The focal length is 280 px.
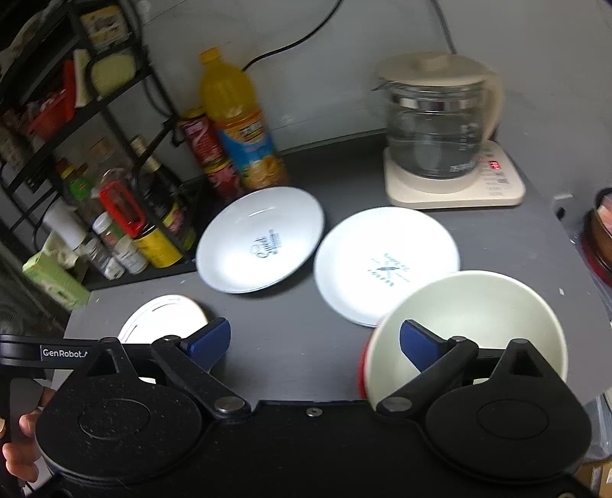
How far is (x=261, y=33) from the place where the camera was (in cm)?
34.7

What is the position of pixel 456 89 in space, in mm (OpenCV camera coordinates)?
(162, -182, 256)

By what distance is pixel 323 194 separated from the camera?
0.483m

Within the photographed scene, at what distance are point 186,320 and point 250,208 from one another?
0.690 ft

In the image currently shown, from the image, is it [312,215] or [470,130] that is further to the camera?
[312,215]

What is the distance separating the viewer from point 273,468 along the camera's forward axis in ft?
0.127

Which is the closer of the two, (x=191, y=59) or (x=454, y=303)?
(x=454, y=303)

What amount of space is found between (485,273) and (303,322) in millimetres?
218

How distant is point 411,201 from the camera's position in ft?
1.267

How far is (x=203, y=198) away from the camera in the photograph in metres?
0.506

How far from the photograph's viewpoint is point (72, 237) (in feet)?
1.376

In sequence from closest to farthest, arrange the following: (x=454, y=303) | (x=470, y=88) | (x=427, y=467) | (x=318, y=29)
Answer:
(x=427, y=467) < (x=454, y=303) < (x=470, y=88) < (x=318, y=29)

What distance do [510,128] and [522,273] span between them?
0.364m

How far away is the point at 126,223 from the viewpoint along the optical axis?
0.366 meters

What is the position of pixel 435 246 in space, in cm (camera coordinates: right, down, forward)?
(15.3, -0.6, 33.4)

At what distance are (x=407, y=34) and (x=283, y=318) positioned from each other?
472 mm

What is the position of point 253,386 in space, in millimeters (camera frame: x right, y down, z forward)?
(-71, 160, 307)

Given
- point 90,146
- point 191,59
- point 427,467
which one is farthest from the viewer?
point 90,146

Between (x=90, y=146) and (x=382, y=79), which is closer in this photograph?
(x=382, y=79)

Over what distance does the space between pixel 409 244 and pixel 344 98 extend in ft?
0.910

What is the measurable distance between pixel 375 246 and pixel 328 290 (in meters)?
0.094

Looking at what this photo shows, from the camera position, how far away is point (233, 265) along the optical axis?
426 mm

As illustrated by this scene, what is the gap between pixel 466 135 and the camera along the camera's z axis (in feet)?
0.984
